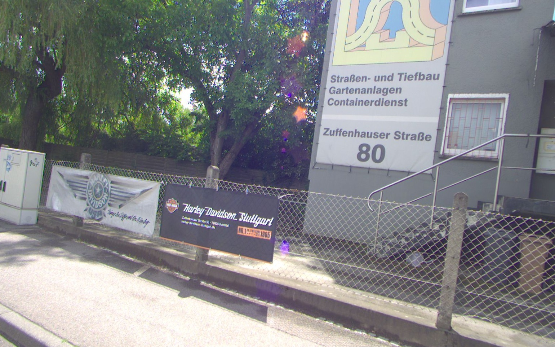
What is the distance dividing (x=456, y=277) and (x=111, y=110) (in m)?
15.1

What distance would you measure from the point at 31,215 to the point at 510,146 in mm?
9859

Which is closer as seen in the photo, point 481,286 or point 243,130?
point 481,286

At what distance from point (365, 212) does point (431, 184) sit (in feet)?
5.50

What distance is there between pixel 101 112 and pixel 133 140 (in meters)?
3.89

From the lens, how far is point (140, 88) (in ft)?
69.7

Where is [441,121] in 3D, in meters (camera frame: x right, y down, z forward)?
(3.86, -1.16, 8.40)

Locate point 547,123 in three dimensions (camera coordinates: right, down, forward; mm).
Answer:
(5889, -1050, 7798)

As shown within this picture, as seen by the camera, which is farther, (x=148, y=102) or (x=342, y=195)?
(x=148, y=102)

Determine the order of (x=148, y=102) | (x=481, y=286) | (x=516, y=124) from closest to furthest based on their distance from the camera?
(x=481, y=286), (x=516, y=124), (x=148, y=102)

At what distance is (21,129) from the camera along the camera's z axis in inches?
758

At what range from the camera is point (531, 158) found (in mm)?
7452

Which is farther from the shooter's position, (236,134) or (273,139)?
(273,139)

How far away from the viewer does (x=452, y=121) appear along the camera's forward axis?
8.51m

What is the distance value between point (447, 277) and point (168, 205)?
495cm

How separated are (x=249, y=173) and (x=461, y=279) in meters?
12.3

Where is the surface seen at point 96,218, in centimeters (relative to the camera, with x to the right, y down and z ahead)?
(-308, 74, 601)

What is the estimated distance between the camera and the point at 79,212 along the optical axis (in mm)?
6259

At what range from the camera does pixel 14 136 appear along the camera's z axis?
64.5 ft

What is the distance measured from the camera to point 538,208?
5961 millimetres

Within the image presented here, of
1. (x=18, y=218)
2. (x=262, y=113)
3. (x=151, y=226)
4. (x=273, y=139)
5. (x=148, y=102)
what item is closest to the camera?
(x=151, y=226)

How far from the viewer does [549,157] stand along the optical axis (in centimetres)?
761

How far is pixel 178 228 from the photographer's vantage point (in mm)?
5046
